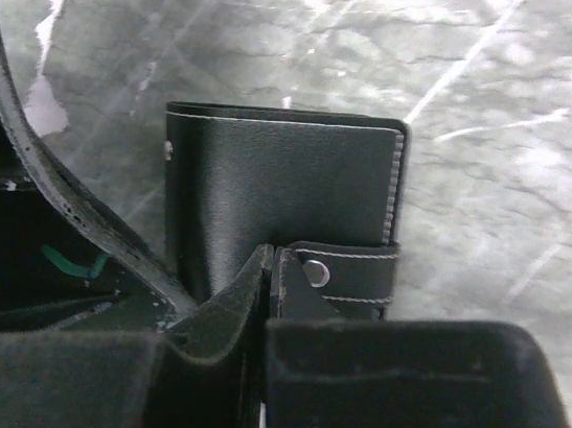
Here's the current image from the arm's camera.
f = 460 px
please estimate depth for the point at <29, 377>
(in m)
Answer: The camera is 0.032 m from the point at <29, 377>.
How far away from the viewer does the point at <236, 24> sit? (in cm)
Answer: The camera is 15.1 cm from the point at <236, 24>.
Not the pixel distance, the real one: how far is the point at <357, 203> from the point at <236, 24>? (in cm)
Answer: roughly 7.2 cm
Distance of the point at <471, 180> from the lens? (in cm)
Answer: Around 16.4 cm.
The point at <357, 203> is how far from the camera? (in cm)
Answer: Approximately 14.8 cm.
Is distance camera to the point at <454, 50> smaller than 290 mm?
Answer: Yes.
